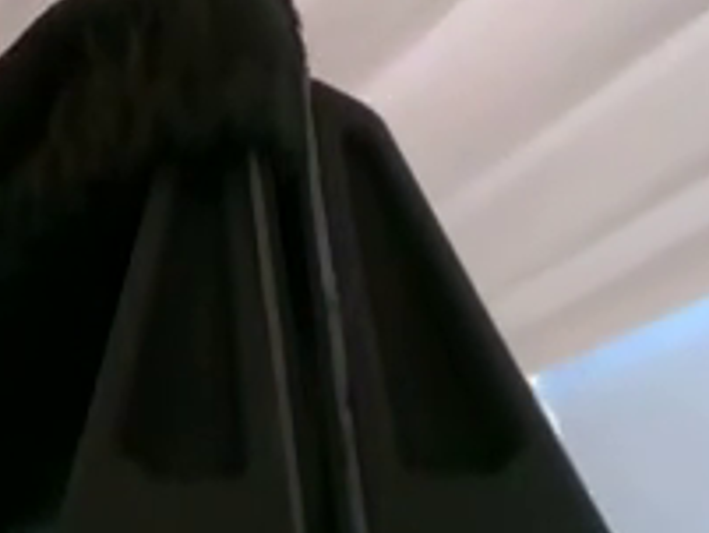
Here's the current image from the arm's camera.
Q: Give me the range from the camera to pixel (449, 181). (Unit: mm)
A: 1089 millimetres
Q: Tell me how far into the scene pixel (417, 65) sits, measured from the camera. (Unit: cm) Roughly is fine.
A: 88 centimetres
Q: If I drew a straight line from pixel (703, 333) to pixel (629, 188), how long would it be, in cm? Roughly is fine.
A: 34 centimetres
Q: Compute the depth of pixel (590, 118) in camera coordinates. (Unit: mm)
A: 997 millimetres
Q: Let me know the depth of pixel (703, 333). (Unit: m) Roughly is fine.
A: 1.41 metres
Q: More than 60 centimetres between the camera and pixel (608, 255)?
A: yes
